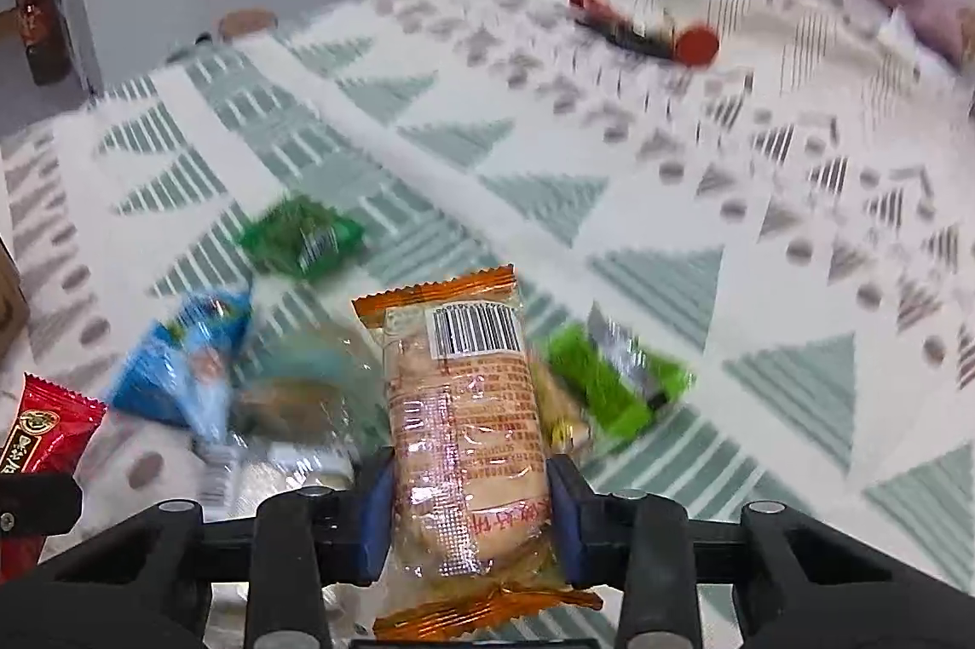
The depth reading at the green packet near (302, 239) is 29 centimetres.
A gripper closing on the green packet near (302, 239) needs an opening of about 5 centimetres.
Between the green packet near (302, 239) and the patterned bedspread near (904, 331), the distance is 31 centimetres.
